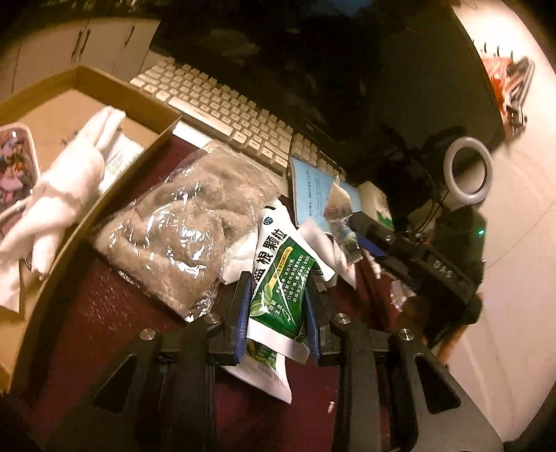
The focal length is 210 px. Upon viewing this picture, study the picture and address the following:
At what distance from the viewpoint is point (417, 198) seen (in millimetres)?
402

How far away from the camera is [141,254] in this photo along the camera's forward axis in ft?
0.388

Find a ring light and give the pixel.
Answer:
(469, 170)

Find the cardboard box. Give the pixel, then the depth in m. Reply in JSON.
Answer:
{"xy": [153, 114], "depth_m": 0.189}

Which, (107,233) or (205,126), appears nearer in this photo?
(107,233)

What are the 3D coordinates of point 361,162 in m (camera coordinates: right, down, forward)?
(0.180, -0.135, 0.407)

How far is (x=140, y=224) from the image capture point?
0.127m

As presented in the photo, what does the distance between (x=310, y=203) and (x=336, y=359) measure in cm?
25.5

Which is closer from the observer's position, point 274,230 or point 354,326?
point 354,326

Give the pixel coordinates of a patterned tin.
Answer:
(15,167)

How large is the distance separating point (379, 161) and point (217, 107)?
0.336 m

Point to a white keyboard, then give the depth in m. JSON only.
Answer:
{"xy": [222, 107], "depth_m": 0.277}

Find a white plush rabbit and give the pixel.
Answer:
(66,187)

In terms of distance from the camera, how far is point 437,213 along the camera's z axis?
0.388 meters

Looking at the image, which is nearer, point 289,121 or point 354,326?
point 354,326

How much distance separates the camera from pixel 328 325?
7.5 cm

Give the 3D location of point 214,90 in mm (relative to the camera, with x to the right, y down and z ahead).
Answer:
(-96, -216, 277)

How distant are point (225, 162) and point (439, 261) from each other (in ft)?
0.708

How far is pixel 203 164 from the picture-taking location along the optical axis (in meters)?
0.188

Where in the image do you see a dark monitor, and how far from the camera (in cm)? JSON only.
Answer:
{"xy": [312, 62], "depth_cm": 25.4}

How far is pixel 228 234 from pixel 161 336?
0.109 metres

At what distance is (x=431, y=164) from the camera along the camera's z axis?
0.383 m

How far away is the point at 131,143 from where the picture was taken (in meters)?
0.168
